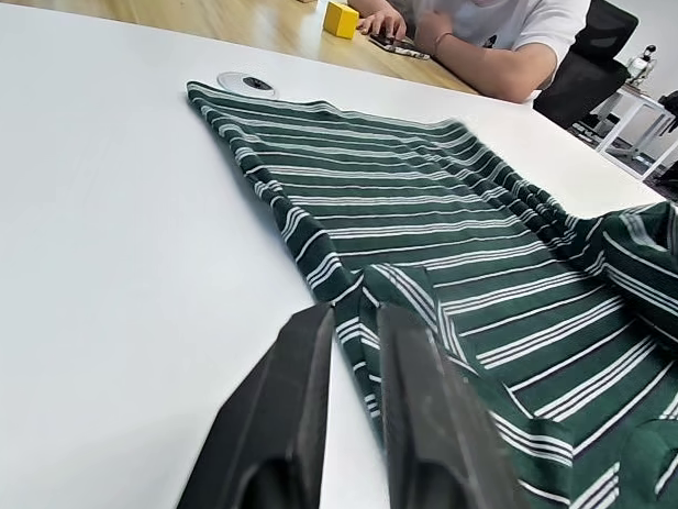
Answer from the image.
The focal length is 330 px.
**Tell me whether the point at (x=433, y=391) is closer to the camera than the point at (x=230, y=274). True or false?**
true

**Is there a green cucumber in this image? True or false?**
false

**What's the distance to the yellow block from the camera position in mm?**
676 mm

